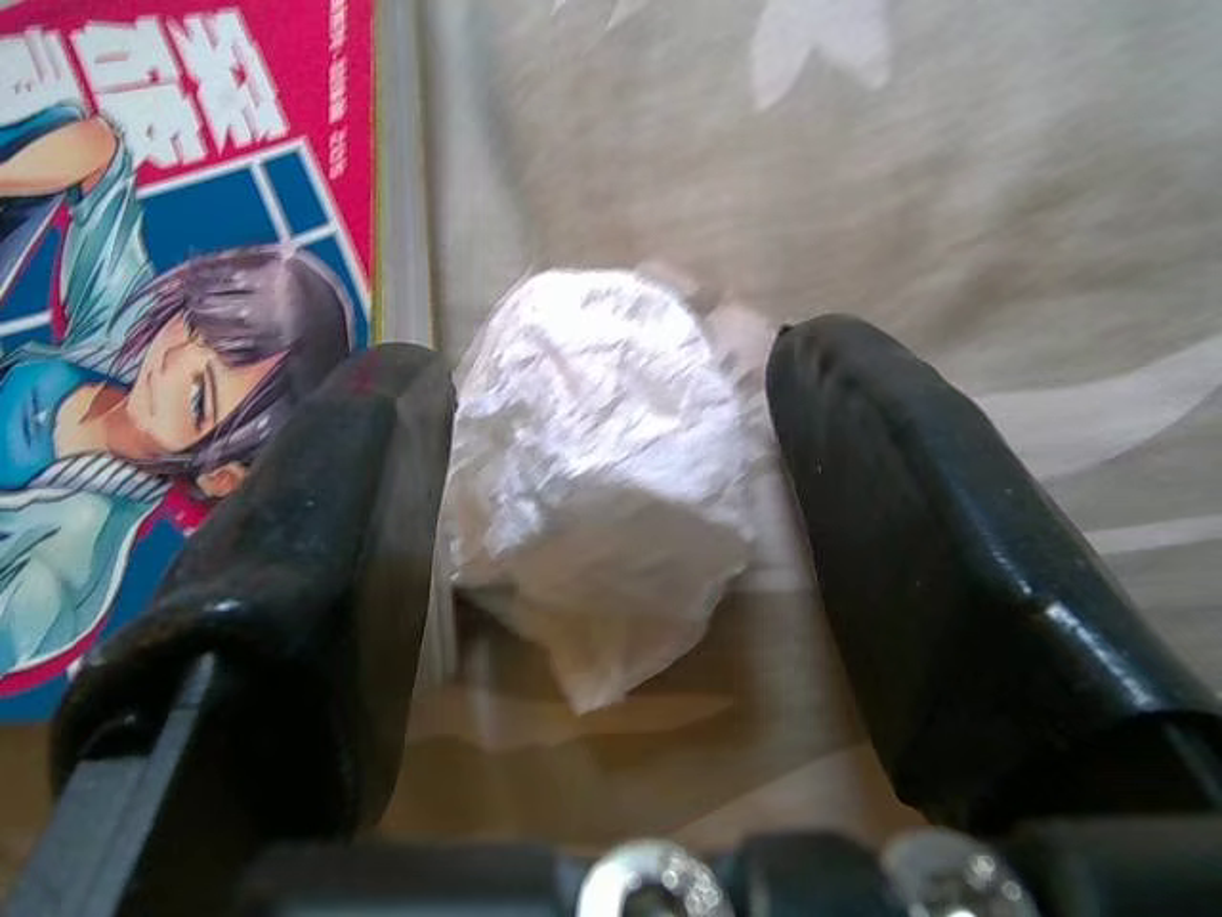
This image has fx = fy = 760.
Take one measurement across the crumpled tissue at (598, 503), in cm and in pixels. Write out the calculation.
Real size: about 6.3 cm
Edges: (586, 712), (612, 269)
Size in pixels = sqrt((612 - 586)^2 + (712 - 269)^2) = 444 px
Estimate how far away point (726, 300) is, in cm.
11.5
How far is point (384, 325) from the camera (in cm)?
12.1
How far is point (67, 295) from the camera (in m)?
0.148
